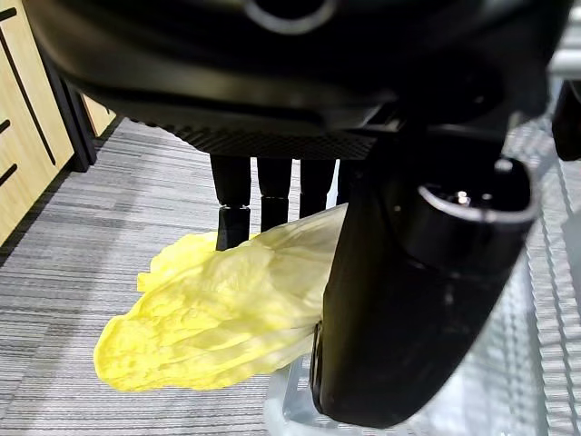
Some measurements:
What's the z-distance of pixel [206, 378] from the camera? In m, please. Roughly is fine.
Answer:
0.11 m
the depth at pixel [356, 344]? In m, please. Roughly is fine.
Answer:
0.06 m
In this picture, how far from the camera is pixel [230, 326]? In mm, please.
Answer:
104 mm
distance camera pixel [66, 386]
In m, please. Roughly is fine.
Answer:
0.54 m
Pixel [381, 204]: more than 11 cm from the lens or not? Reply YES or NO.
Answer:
NO
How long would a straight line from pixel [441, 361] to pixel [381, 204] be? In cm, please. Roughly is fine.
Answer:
4 cm
